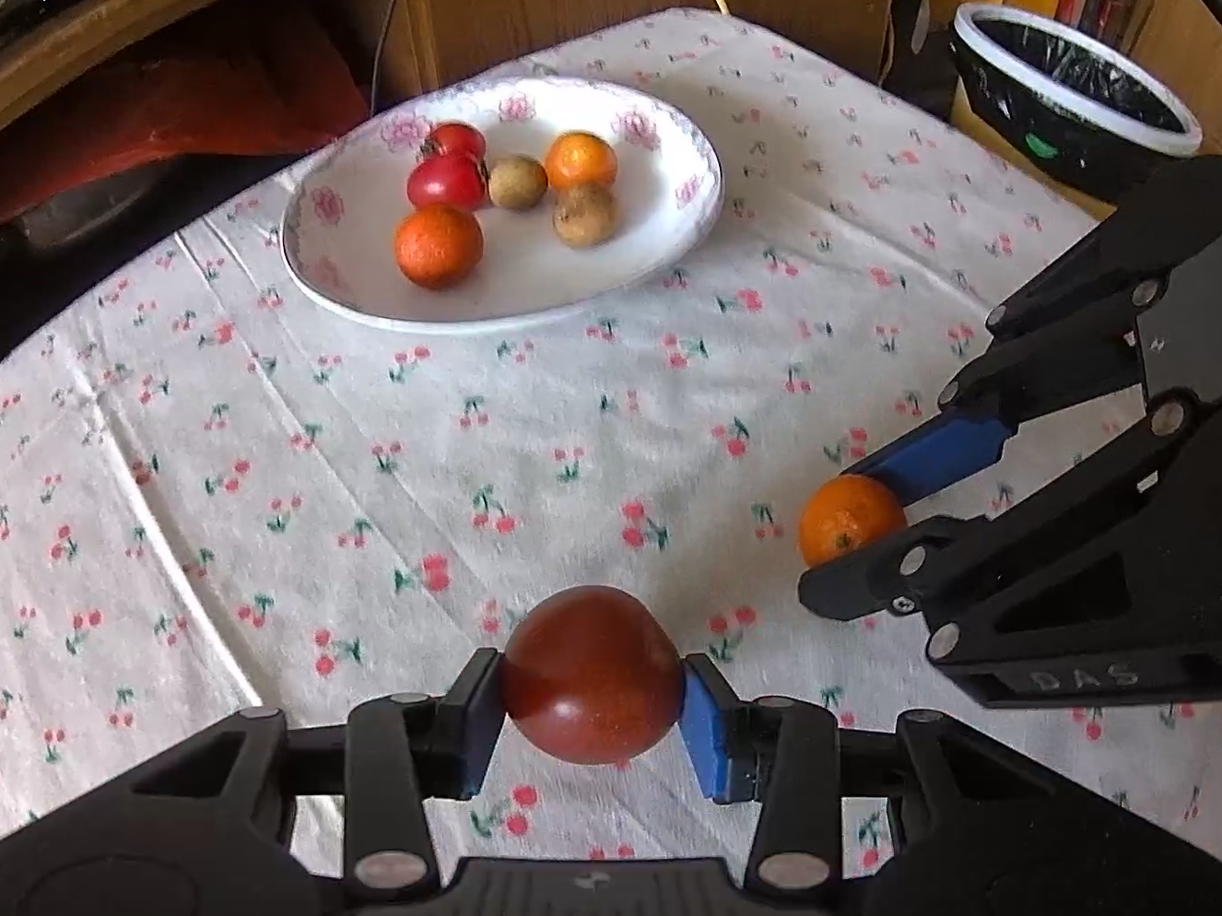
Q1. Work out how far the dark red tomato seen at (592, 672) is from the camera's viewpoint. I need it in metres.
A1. approximately 0.136 metres

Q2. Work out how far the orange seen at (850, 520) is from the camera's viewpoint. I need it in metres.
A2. approximately 0.170 metres

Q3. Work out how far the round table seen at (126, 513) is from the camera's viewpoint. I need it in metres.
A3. approximately 0.216 metres

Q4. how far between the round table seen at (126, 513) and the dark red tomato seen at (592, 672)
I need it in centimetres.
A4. approximately 19.4 centimetres

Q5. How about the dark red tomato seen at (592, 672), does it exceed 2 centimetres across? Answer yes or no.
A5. yes

